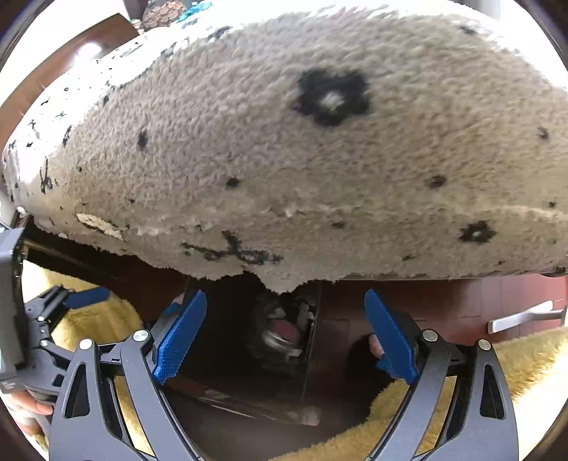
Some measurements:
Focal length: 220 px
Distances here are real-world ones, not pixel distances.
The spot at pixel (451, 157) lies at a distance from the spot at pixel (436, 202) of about 2.8cm.
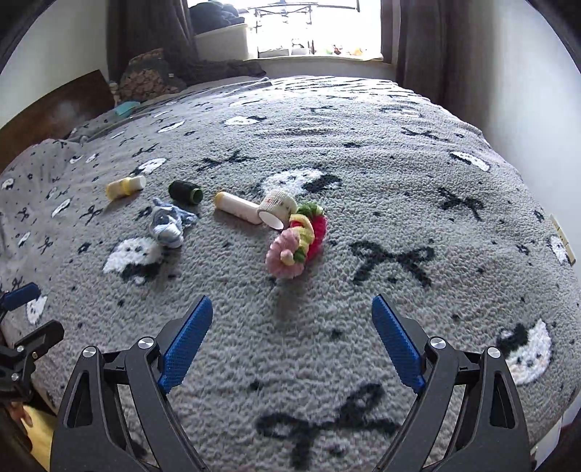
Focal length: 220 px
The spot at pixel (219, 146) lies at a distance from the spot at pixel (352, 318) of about 35.4cm.
